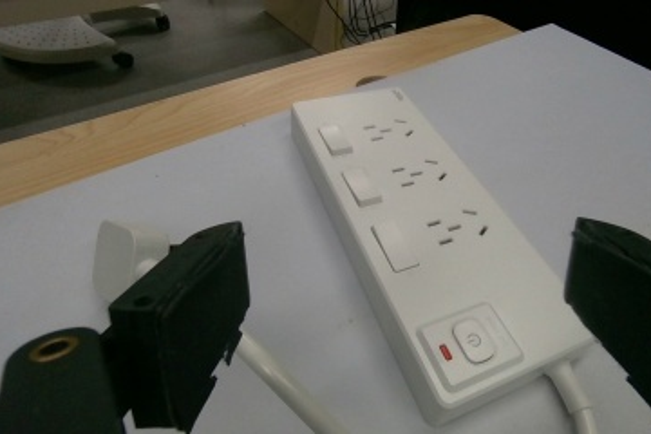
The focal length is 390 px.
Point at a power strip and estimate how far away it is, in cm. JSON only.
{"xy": [481, 326], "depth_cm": 17.0}
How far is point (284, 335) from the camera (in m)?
0.19
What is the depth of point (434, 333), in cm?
16.6
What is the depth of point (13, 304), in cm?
18.8
